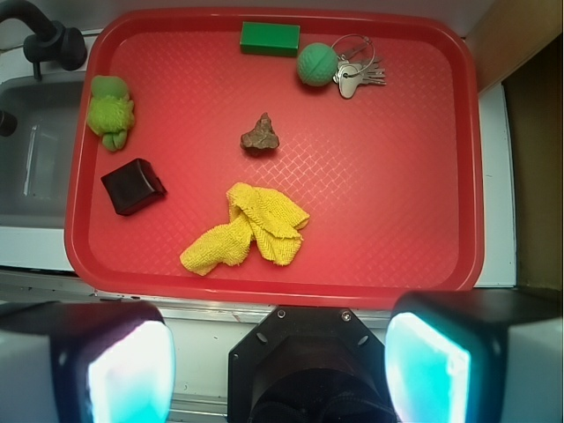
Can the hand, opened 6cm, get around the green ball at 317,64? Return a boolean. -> True
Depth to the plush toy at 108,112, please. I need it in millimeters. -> Approx. 279mm.
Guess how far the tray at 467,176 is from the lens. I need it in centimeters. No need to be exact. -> Approx. 28cm.
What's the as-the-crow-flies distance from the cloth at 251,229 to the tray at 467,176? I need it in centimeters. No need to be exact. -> Approx. 22cm.
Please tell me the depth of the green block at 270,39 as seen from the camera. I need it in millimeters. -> Approx. 297mm.
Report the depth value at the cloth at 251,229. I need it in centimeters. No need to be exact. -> Approx. 26cm.
